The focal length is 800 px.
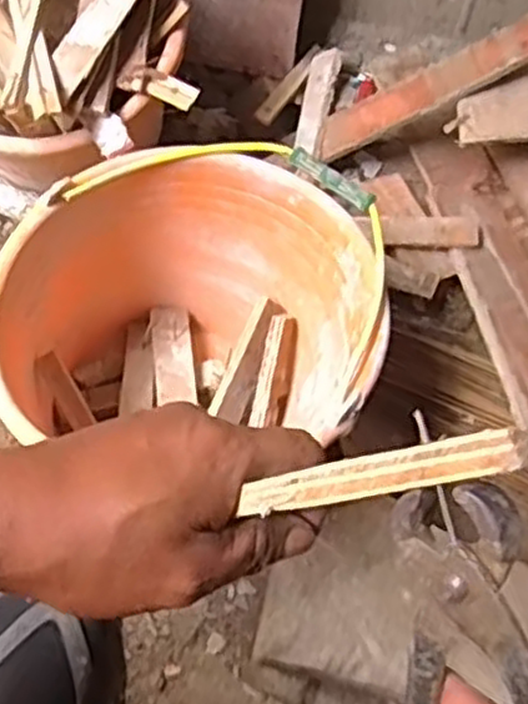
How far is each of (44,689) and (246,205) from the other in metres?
0.443

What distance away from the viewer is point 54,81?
63.9 centimetres

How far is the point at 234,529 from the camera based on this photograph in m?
0.285

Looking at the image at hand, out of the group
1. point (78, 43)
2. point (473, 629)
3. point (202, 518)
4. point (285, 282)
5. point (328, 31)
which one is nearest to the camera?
point (473, 629)

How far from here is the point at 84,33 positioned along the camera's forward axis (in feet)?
2.144

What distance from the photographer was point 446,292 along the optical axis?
3.039 ft

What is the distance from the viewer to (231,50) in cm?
97.7

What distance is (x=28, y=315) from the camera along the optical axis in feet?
2.124

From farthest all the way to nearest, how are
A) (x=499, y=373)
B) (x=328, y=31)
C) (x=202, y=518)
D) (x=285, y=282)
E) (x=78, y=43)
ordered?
(x=328, y=31), (x=499, y=373), (x=285, y=282), (x=78, y=43), (x=202, y=518)

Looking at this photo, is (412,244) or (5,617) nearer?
(5,617)

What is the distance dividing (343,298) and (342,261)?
32 mm

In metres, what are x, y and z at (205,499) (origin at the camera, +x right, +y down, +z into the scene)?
(-0.020, 0.049, 0.271)

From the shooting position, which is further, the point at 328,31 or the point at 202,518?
the point at 328,31

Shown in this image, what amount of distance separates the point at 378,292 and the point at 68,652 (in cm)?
39.2

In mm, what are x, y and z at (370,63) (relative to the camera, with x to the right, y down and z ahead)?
(133, -365, 1010)

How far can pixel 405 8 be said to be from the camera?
987 mm

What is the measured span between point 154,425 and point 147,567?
0.158ft

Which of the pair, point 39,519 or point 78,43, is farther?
point 78,43

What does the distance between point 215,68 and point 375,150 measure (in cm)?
23.0

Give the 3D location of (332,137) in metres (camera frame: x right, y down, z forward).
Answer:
(0.078, -0.247, 0.922)

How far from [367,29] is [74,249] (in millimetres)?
563

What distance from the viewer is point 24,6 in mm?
653

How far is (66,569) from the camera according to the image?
258 millimetres
